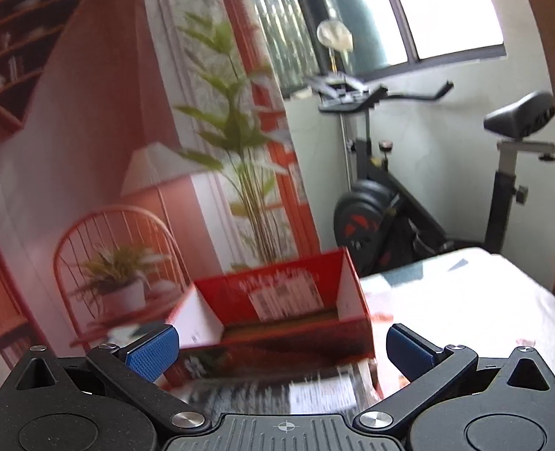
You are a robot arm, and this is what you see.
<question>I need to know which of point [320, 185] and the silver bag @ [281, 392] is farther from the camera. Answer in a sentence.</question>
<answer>Point [320, 185], it's more distant.</answer>
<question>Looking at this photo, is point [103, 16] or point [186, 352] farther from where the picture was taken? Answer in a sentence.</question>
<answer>It would be point [103, 16].</answer>
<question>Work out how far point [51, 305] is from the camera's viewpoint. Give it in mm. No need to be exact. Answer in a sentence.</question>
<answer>It's about 832 mm away.</answer>
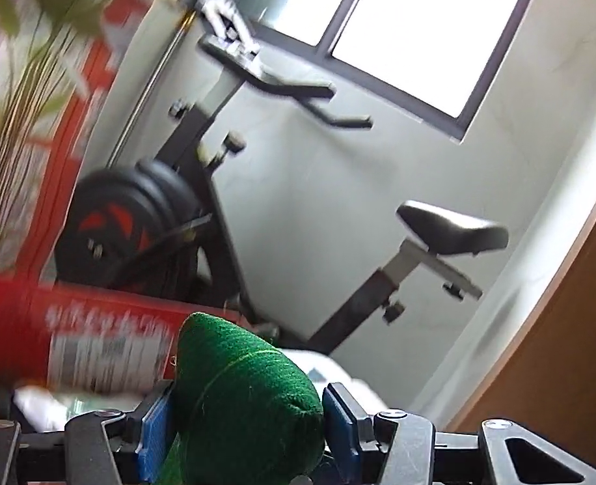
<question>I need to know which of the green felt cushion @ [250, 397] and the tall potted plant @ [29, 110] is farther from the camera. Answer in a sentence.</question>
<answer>The tall potted plant, it's more distant.</answer>
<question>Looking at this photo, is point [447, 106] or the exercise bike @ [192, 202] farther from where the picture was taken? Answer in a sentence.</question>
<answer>It would be point [447, 106].</answer>
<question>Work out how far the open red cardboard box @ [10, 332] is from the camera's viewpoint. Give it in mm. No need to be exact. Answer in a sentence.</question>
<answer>It's about 352 mm away.</answer>
